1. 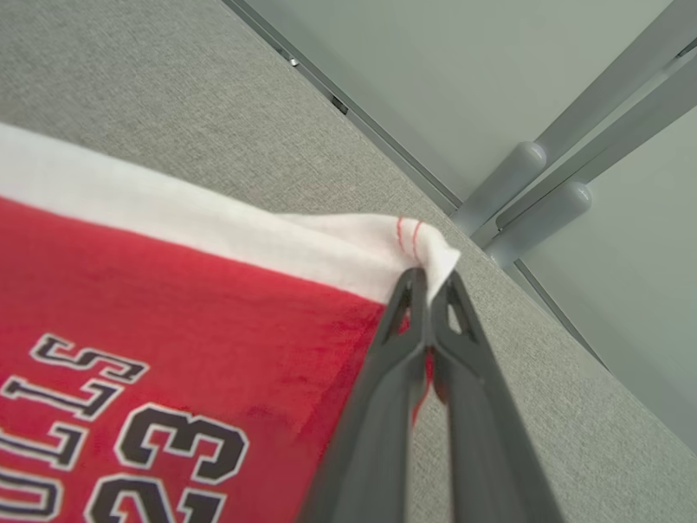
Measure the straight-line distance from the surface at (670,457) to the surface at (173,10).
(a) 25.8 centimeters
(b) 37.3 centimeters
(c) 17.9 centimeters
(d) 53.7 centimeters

(b)

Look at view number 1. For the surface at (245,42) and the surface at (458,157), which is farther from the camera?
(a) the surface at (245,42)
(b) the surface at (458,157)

(b)

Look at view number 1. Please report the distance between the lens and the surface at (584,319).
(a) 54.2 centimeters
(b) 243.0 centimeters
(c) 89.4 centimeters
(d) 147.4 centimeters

(a)

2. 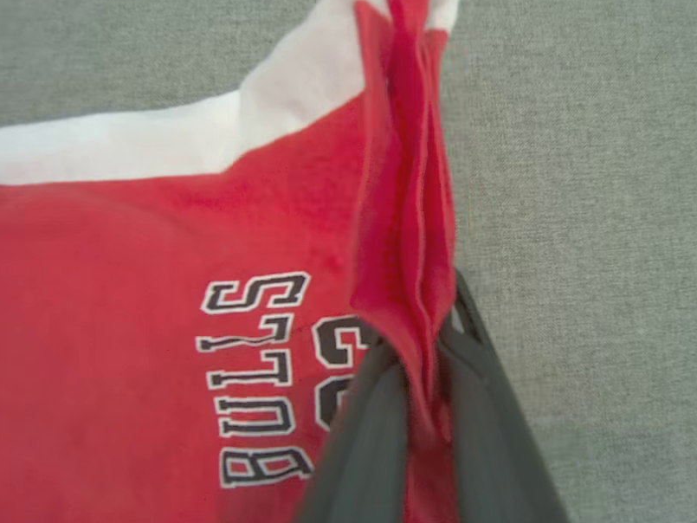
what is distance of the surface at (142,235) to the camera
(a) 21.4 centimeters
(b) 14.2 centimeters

(b)

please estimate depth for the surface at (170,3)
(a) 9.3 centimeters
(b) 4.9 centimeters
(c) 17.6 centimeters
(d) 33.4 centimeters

(c)

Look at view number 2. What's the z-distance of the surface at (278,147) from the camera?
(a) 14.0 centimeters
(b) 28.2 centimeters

(a)

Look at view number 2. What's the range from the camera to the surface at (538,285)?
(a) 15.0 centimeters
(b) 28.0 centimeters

(a)

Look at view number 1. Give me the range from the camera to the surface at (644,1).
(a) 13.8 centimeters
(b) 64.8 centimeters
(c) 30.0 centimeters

(c)

